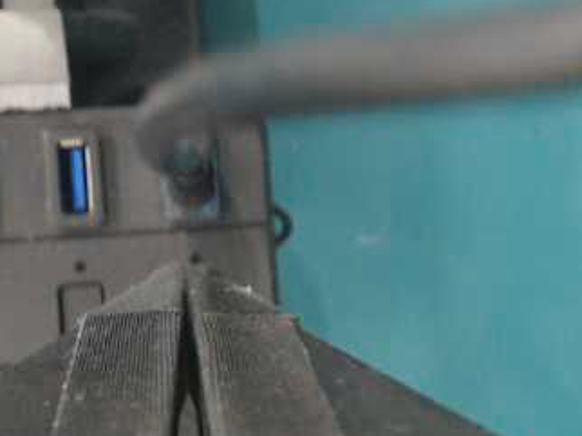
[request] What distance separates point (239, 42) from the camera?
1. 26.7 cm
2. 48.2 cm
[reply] 1. 26.7 cm
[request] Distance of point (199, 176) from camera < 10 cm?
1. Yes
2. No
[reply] 2. No
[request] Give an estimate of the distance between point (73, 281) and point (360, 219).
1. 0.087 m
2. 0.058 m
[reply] 1. 0.087 m
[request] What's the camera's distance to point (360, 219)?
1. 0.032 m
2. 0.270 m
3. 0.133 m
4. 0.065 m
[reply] 2. 0.270 m
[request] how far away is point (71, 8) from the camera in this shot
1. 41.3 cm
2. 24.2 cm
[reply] 2. 24.2 cm
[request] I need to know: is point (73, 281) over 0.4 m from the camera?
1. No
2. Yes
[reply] 1. No
